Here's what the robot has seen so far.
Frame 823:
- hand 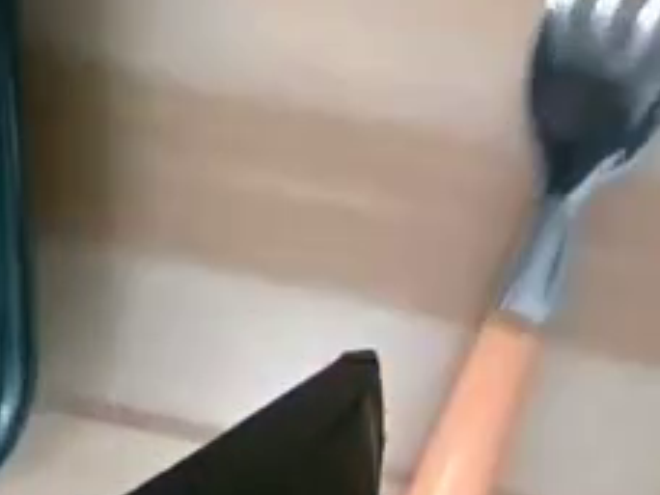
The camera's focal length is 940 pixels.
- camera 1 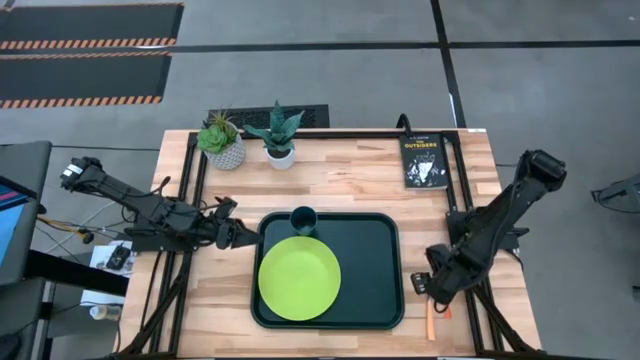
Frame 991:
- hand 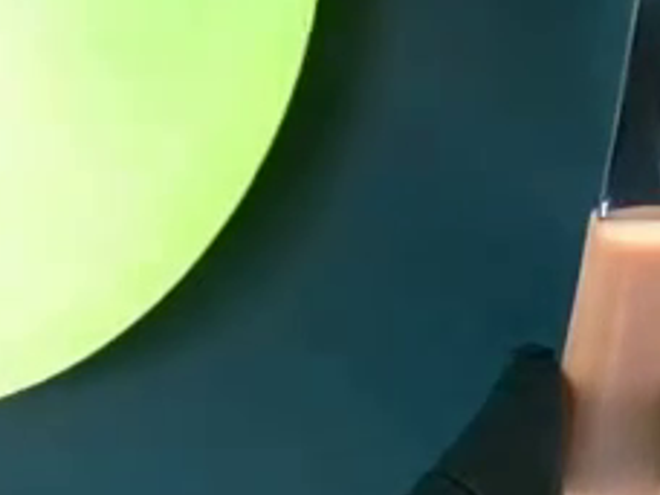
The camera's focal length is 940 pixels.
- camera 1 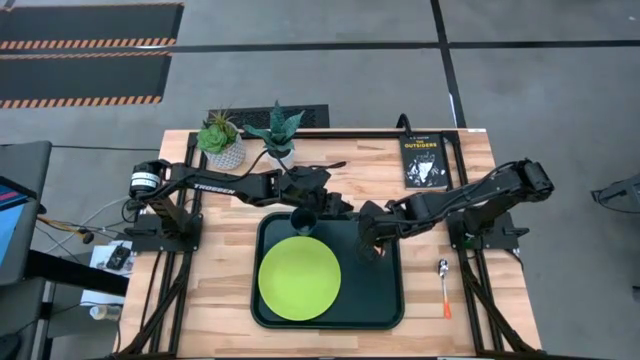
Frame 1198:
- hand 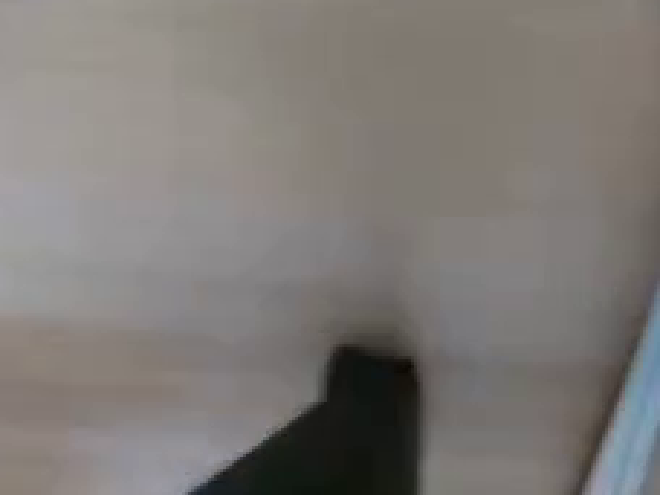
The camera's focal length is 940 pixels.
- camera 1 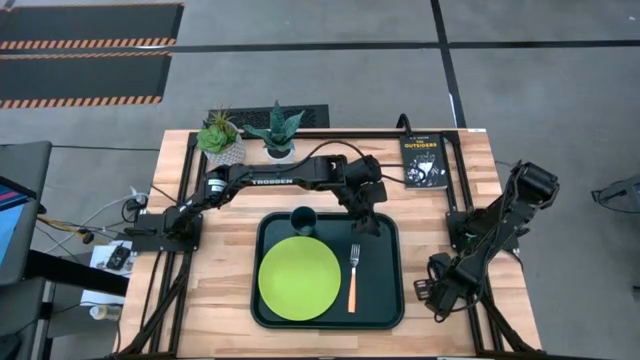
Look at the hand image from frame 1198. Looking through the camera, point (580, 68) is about 91 millimeters away.
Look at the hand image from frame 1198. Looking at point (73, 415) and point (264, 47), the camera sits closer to point (264, 47).
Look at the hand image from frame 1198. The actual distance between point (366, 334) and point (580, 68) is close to 38 millimeters.
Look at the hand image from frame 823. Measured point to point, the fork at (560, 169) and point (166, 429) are 103 millimeters apart.
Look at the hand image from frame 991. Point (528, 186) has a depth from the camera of 233 millimeters.
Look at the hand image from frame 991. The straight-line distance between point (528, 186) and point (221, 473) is 111 millimeters.
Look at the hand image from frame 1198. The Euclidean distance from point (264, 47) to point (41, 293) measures 37 millimeters.
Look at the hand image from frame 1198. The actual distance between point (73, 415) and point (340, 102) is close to 49 millimeters.
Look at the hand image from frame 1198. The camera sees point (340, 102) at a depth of 94 millimeters.
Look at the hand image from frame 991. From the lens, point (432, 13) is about 242 millimeters away.
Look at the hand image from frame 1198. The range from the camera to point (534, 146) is 95 millimeters.
